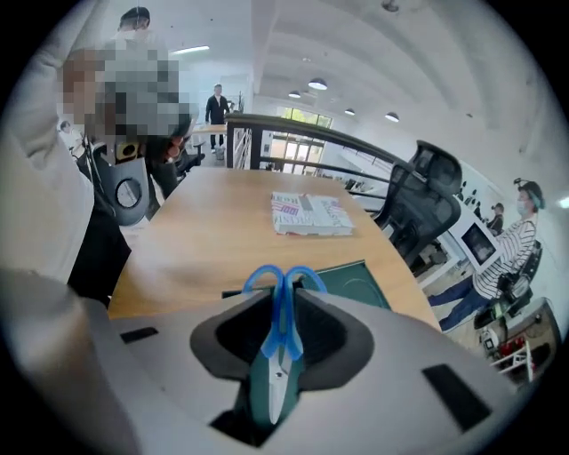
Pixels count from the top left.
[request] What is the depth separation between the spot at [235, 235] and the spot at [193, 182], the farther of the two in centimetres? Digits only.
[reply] 14.1
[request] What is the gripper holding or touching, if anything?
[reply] Scissors with blue handles
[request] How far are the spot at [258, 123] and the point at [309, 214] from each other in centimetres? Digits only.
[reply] 58.0
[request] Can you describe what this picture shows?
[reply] A fisheye view from a gripper over a wooden desk in a bright, open indoor space, with several people and a black office chair around it.
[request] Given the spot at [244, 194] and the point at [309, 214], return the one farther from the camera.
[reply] spot at [244, 194]
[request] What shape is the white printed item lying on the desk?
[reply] Rectangular, like a flat block
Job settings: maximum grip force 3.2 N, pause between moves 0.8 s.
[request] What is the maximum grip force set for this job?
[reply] The maximum grip force is 3.2 N.
